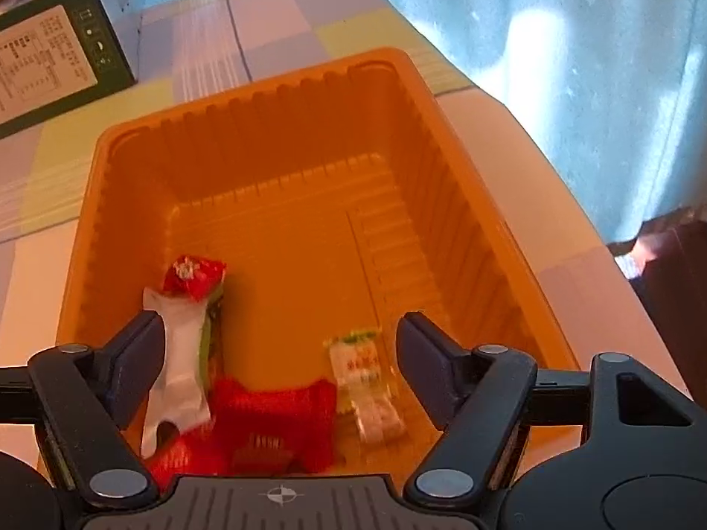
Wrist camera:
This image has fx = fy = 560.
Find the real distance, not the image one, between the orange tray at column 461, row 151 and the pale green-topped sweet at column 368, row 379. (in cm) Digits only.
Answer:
12.0
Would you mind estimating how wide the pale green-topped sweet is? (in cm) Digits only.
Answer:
2.3
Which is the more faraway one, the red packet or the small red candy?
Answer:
small red candy
